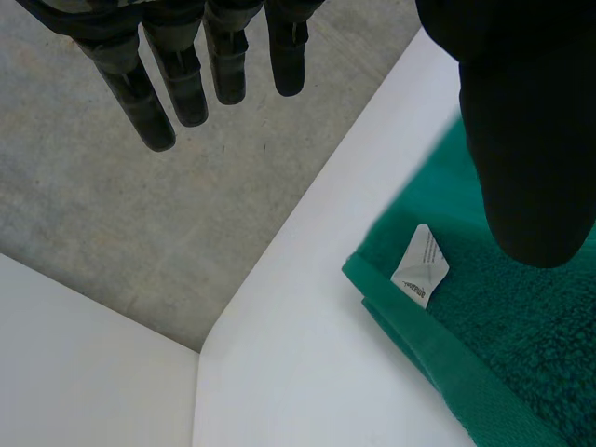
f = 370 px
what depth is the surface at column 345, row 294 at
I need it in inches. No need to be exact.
Its depth is about 13 in.
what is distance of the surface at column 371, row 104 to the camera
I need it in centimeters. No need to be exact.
Roughly 59 cm from the viewpoint.
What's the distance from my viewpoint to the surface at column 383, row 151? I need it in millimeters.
Approximately 446 mm.
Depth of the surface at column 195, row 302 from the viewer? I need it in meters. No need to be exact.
0.63 m.
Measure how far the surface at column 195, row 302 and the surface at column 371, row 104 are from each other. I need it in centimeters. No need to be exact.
Around 44 cm.
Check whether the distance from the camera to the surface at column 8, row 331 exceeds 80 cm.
no
